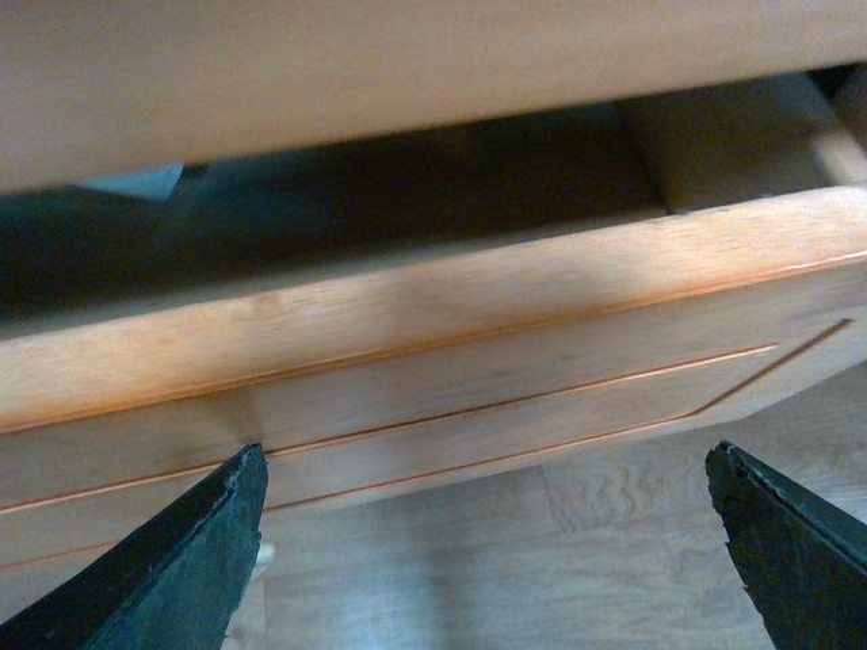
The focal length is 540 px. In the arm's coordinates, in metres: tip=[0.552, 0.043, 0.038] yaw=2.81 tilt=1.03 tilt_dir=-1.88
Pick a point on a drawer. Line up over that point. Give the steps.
Drawer: pixel (416, 310)
Where the gripper would land: (460, 588)
Offset right in the image ≈ -0.009 m
Offset up in the image ≈ 0.008 m
Image right, in the arm's axes = (cos(yaw), sin(yaw)) = (cos(2.81), sin(2.81)) = (-0.946, 0.326)
Image up, in the arm's axes = (-sin(yaw), cos(yaw)) = (-0.326, -0.946)
Move = offset right × image right + offset up × image up = -0.009 × (-0.946, 0.326) + 0.008 × (-0.326, -0.946) = (0.006, -0.011) m
Goal = tip + move = (0.552, 0.043) + (0.006, -0.011) = (0.558, 0.032) m
Distance to move = √(0.006² + (-0.011)²) = 0.013 m
Already lined up (within 0.02 m)? 0.013 < 0.02, so yes
